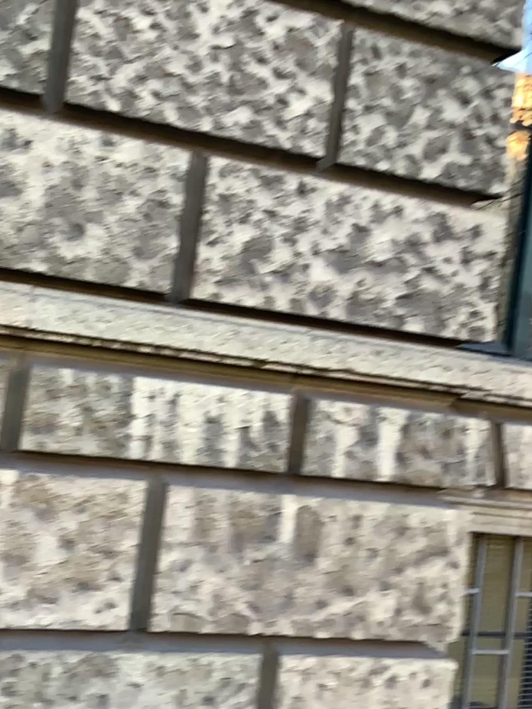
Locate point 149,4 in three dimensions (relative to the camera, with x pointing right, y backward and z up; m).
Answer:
(-0.35, -2.68, 1.05)

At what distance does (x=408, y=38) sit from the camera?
2.97 m

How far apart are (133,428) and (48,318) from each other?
411mm

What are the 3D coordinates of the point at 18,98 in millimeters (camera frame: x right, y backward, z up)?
(-712, -2561, 738)

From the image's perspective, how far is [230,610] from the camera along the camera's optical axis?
2.80 m

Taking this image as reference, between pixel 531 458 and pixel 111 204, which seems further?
pixel 531 458

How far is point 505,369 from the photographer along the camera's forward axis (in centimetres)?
316

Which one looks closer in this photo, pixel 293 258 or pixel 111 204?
pixel 111 204

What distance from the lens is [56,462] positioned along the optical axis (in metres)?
2.62

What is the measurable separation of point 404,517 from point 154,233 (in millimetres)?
1233

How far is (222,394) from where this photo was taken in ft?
9.15

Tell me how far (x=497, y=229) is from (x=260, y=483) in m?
1.19

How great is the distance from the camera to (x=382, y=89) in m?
2.94

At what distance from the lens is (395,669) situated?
2.98 meters

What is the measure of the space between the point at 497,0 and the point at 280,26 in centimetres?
82

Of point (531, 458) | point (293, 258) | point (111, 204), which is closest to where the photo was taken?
point (111, 204)

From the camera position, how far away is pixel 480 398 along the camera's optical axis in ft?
10.4

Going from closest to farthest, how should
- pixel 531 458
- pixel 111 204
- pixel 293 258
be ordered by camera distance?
pixel 111 204, pixel 293 258, pixel 531 458

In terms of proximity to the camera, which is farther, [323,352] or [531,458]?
[531,458]

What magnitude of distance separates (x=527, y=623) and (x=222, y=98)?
2501 millimetres

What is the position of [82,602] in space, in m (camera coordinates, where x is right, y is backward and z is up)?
(-0.54, -2.64, -0.73)

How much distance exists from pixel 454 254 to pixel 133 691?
5.66ft

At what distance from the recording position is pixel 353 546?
2.94 metres
